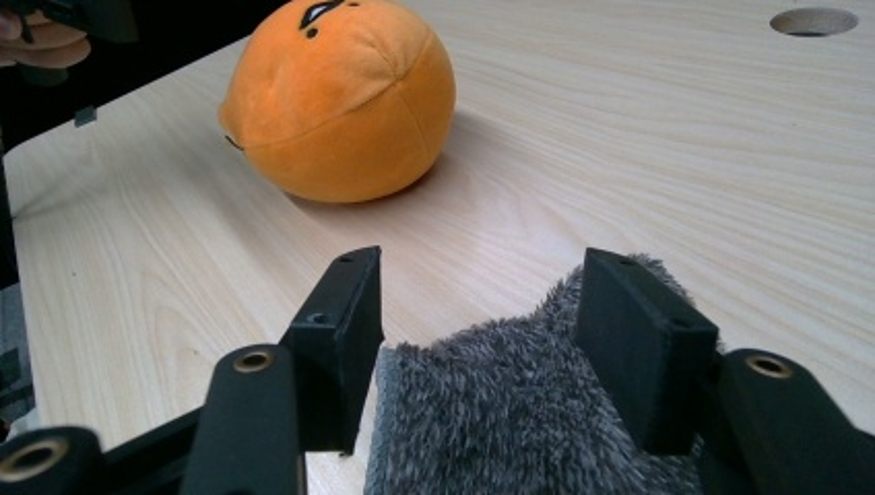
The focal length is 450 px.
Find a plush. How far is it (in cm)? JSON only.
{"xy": [335, 108], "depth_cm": 21.2}
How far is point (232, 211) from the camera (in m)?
0.304
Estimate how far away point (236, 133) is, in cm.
24.4
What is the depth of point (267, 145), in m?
0.230
